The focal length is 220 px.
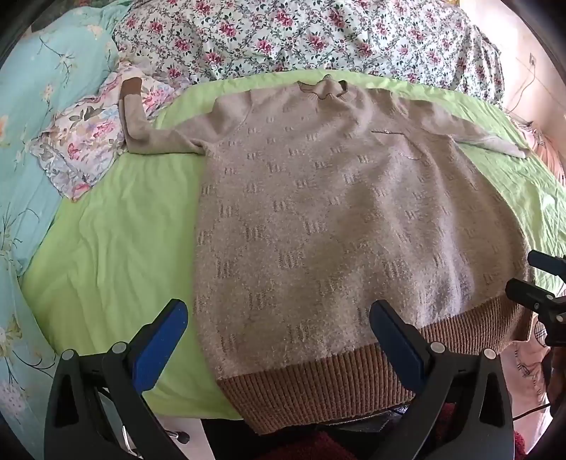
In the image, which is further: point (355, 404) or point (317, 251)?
point (317, 251)

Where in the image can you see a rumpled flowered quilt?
(300,32)

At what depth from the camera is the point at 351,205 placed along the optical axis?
24.5 centimetres

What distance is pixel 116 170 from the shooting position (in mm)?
360

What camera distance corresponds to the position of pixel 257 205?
26.0cm

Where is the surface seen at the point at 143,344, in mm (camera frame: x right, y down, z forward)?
(-51, 41, 64)

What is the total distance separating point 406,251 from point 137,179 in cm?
43.2

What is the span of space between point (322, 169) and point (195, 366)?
0.282 meters

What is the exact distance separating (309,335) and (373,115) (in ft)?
1.428

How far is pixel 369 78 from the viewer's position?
468mm

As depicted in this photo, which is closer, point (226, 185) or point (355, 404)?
point (355, 404)

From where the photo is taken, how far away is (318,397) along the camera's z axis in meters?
0.146

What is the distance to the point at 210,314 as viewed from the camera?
0.192 m

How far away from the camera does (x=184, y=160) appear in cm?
33.9

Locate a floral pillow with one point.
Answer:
(80, 141)

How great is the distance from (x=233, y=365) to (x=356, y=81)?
659 mm

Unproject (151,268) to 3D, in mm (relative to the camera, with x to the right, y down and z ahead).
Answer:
(-153, 37, 230)

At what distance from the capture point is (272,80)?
1.505ft

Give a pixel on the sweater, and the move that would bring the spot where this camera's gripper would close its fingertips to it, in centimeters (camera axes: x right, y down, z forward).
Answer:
(319, 212), offset (4.6, -6.3, 11.5)
